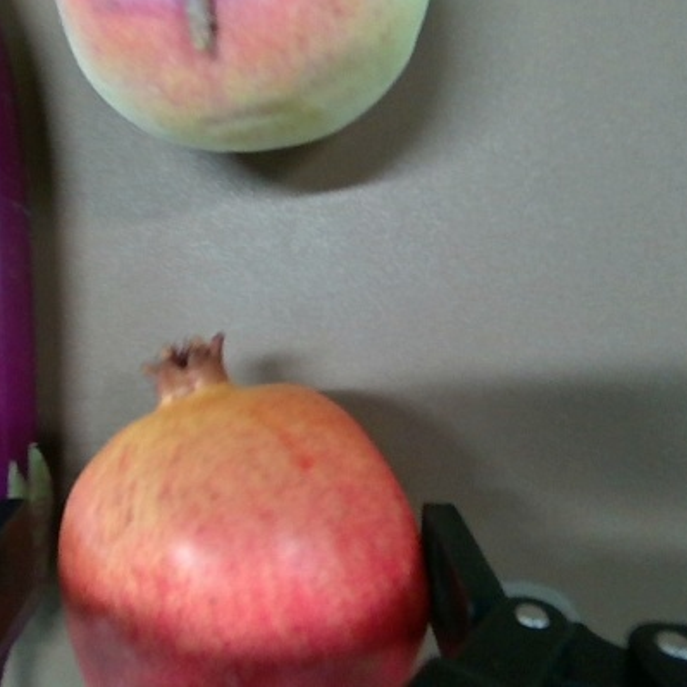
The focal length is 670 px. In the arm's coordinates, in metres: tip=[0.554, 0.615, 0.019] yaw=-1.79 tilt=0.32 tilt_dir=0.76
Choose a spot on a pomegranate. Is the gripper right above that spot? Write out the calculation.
Pomegranate: at (240, 548)
Spot straight below the gripper: (232, 518)
Offset right in the image ≈ 0.016 m
Offset up in the image ≈ 0.009 m (measured in the arm's xy plane; from this camera angle, the point appears below the landing spot)
Image right, in the arm's axes = (cos(yaw), sin(yaw)) = (cos(-1.79), sin(-1.79)) = (-0.217, -0.976)
Image up, in the arm's axes = (-sin(yaw), cos(yaw)) = (0.976, -0.217)
Move = offset right × image right + offset up × image up = 0.016 × (-0.217, -0.976) + 0.009 × (0.976, -0.217) = (0.005, -0.018) m
Goal = tip + move = (0.554, 0.615) + (0.005, -0.018) = (0.559, 0.597) m
Distance to move = √(0.005² + (-0.018)²) = 0.019 m
Lined up (within 0.02 m)? 0.019 < 0.02, so yes
